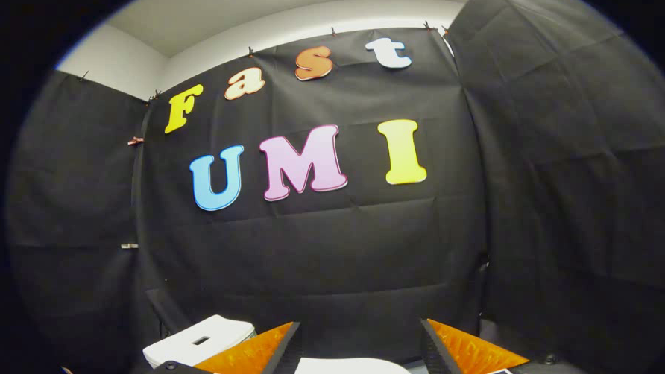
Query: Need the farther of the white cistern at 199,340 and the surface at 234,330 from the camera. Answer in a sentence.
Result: The surface at 234,330 lies farther out.
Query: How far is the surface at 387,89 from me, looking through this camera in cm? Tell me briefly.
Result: About 107.6 centimeters.
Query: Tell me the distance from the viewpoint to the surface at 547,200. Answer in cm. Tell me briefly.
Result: Depth: 54.3 centimeters.
